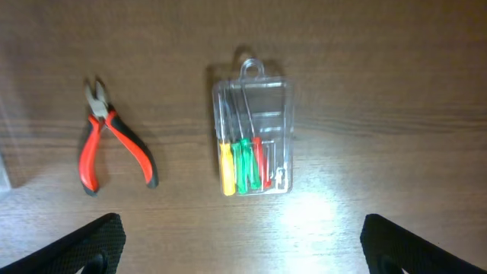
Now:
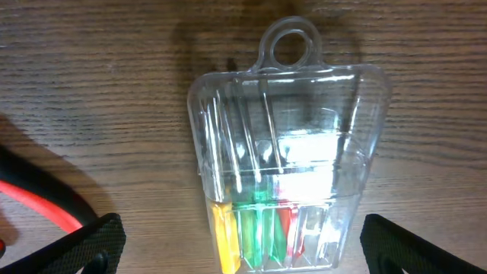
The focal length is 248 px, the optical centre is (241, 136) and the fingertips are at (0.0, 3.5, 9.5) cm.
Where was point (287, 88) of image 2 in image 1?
[253, 90]
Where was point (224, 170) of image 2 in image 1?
[226, 122]
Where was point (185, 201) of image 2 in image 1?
[204, 155]
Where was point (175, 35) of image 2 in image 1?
[206, 69]
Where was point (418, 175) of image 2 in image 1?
[327, 139]
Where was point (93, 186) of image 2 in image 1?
[158, 145]
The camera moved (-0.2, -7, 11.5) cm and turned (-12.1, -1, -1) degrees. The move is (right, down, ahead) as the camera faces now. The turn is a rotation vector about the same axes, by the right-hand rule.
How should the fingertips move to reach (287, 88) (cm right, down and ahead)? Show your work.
In image 1: (253, 90)
Lens distortion: small
With the camera's turn undone = (253, 90) rotated by (12.1, 1, 1) degrees = (260, 33)
Disparity in y = 33 − 88 = -55 px
Pixels from centre = 33 − 136 = -103 px
Depth = (focal length × move down − pixels from centre × move ahead) / disparity = (248 × (-7) − (-103) × 11.5) / (-55) = (-1736 − (-1184.5)) / (-55) = -551.5 / (-55) = 10.0 cm
Right of the camera = (x − centre x) × depth / focal length = (287 − 241) × 10.0 / 248 = 1.9 cm
Down from the camera = (y − centre y) × depth / focal length = (88 − 136) × 10.0 / 248 = -1.9 cm
From the fingertips = (right, down, depth) − fingertips = (1.9, -1.9, 10.0) − (0.0, 3.5, 9.5) = (1.9, -5.4, 0.5) cm
Would the fingertips close on that exact spot? no
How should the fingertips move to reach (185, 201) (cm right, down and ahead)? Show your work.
In image 1: (204, 155)
Lens distortion: small
With the camera's turn undone = (204, 155) rotated by (12.1, 1, 1) degrees = (208, 102)
Disparity in y = 102 − 201 = -99 px
Pixels from centre = 102 − 136 = -34 px
Depth = (focal length × move down − pixels from centre × move ahead) / disparity = (248 × (-7) − (-34) × 11.5) / (-99) = (-1736 − (-391)) / (-99) = -1345 / (-99) = 13.6 cm
Right of the camera = (x − centre x) × depth / focal length = (185 − 241) × 13.6 / 248 = -3.1 cm
Down from the camera = (y − centre y) × depth / focal length = (201 − 136) × 13.6 / 248 = 3.6 cm
From the fingertips = (right, down, depth) − fingertips = (-3.1, 3.6, 13.6) − (0.0, 3.5, 9.5) = (-3.1, 0.1, 4.1) cm
Would the fingertips close on that exact spot? no
